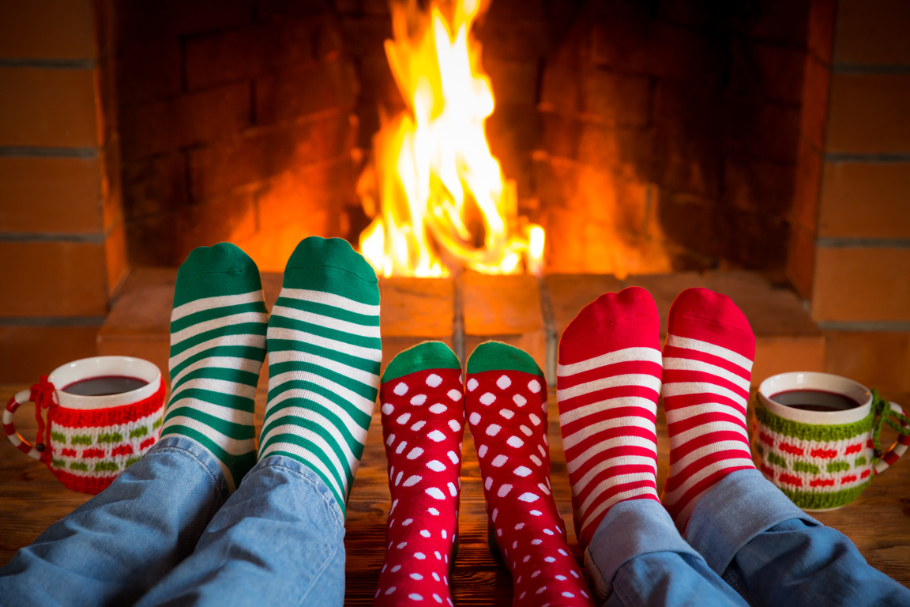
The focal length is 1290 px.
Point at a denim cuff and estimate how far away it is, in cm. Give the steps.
Pixel: (738, 516)
Endpoints: (689, 541), (782, 492)
Apparent span = sqrt((782 - 689)^2 + (541 - 492)^2) = 105 px
True span ≈ 8.6 cm
Depth = focal length * true span / apparent span = 1290 * 8.6 / 105 = 105.7 cm
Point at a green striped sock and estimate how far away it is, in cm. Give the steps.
Pixel: (322, 362)
Endpoints: (328, 239), (341, 510)
Apparent span = sqrt((341 - 328)^2 + (510 - 239)^2) = 271 px
True span ≈ 25.3 cm
Depth = focal length * true span / apparent span = 1290 * 25.3 / 271 = 120.4 cm
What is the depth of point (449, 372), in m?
1.229
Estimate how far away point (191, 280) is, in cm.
126.6
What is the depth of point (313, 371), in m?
1.192
